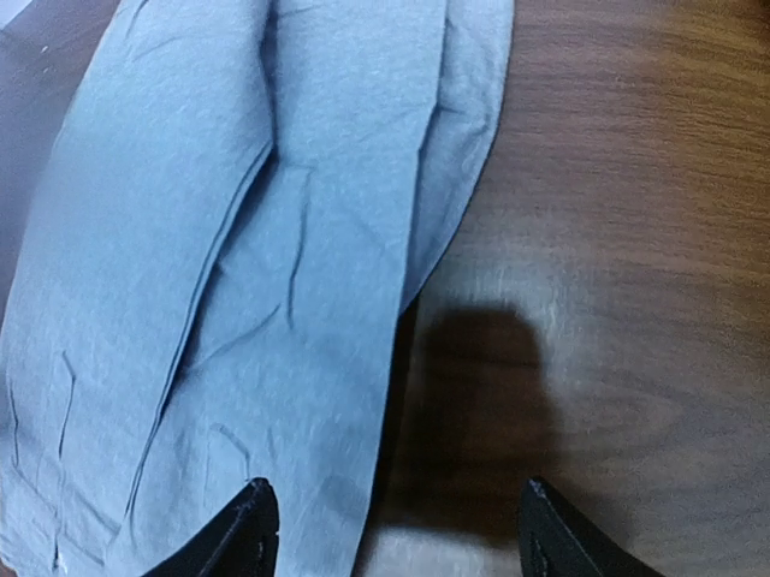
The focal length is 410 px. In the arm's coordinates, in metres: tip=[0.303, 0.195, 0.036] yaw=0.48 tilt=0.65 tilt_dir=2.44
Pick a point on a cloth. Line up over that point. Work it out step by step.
Cloth: pixel (241, 301)
Where the gripper would land: (421, 477)
Error right in the picture ≈ -0.059 m
Error up in the picture ≈ 0.056 m
Picture right, in the arm's axes = (cos(yaw), sin(yaw)) = (cos(0.48), sin(0.48)) = (0.887, 0.462)
Picture up, in the arm's axes = (-sin(yaw), cos(yaw)) = (-0.462, 0.887)
Move = error right × picture right + error up × picture up = -0.059 × (0.887, 0.462) + 0.056 × (-0.462, 0.887) = (-0.078, 0.022) m
Target = tip + move = (0.303, 0.195) + (-0.078, 0.022) = (0.225, 0.217) m
Length of the move = √((-0.078)² + 0.022²) = 0.081 m
Lined up to begin with (within 0.02 m)? 0.081 ≥ 0.02, so no
